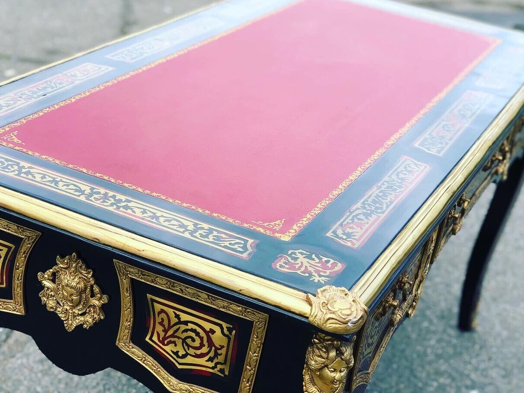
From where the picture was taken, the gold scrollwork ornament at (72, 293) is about 1.76 m away.
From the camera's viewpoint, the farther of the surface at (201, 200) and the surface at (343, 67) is the surface at (343, 67).
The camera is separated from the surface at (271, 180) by 1.93 m.
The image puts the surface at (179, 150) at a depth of 1.99 m.
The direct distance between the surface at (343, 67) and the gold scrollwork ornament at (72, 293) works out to 1.01 m.
